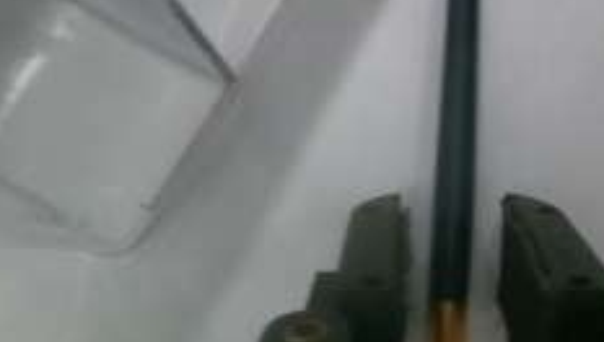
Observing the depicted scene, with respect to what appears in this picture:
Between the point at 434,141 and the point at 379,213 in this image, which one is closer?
the point at 379,213

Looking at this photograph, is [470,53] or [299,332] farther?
[470,53]

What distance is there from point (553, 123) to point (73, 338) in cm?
10.4

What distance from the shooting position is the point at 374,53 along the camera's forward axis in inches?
4.63

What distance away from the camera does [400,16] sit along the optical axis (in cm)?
11.8

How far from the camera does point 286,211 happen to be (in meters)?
0.114

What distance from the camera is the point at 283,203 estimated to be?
0.114 metres

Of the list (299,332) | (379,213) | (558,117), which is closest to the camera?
(299,332)

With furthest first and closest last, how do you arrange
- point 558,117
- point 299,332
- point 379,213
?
1. point 558,117
2. point 379,213
3. point 299,332

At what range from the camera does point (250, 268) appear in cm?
11.3

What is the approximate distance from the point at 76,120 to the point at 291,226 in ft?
0.159

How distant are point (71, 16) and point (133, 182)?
38 millimetres

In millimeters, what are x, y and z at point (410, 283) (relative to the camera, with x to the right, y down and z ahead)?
(21, 22, 107)

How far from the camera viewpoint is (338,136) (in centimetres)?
11.5

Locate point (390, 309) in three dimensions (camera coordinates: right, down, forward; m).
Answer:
(0.011, 0.018, 0.069)

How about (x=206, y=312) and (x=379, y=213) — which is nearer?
(x=379, y=213)

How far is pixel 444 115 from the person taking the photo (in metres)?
0.112

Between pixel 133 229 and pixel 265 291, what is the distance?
2.8cm

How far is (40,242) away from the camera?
0.392 feet

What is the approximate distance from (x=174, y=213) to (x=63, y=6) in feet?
0.162

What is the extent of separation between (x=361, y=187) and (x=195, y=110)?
0.121 feet

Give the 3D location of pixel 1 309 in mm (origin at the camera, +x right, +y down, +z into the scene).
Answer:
(-57, 27, 118)

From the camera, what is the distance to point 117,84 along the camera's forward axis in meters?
0.123
